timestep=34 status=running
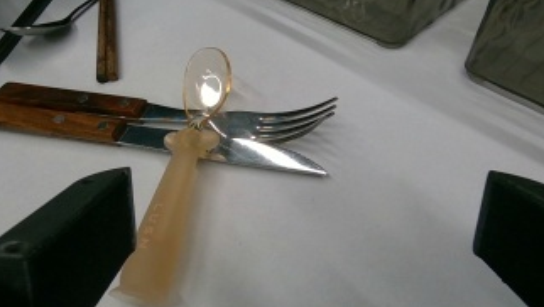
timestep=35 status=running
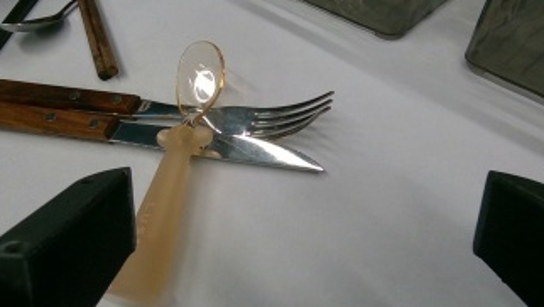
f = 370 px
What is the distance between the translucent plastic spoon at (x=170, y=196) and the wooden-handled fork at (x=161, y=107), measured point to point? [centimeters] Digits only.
6.2

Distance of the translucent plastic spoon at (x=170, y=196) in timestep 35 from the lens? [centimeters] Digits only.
14.9

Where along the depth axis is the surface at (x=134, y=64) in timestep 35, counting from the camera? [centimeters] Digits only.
22.9

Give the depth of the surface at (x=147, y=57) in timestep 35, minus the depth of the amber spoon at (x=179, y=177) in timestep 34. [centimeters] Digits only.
7.3

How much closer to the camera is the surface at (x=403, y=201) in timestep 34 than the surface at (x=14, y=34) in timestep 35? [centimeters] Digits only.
11.1

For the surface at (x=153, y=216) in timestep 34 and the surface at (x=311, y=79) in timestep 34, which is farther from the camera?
surface at (x=311, y=79) in timestep 34

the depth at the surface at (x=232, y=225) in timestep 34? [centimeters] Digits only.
15.7

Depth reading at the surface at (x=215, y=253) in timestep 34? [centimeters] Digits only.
14.9

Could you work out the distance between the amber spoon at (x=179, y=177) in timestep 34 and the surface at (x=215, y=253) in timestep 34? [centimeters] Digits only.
3.6

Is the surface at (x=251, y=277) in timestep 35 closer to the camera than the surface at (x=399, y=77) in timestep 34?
Yes

